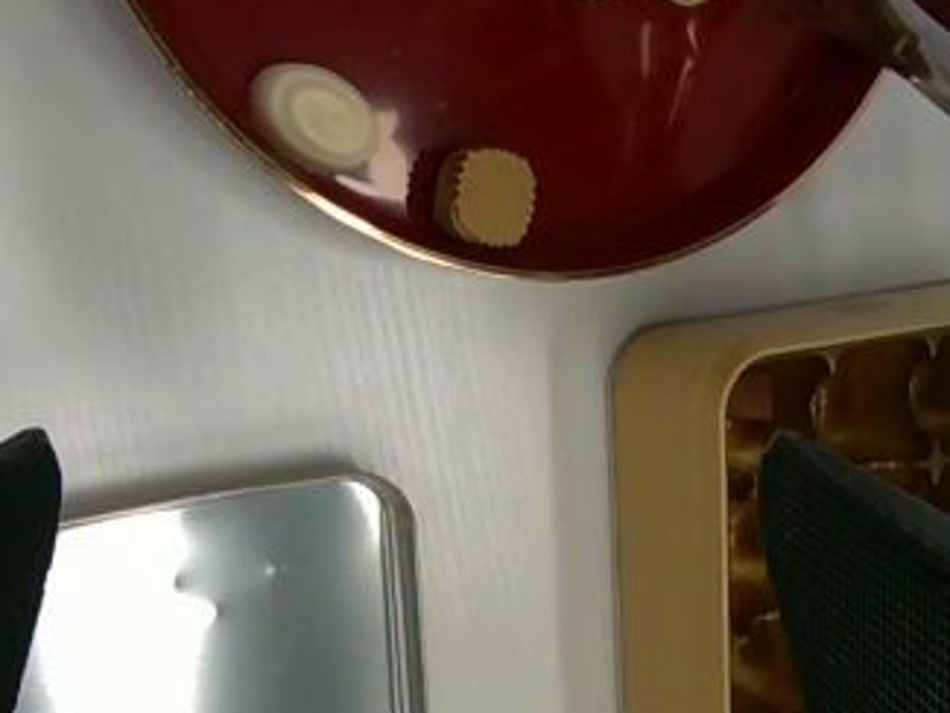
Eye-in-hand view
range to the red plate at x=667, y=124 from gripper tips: 10.1 inches
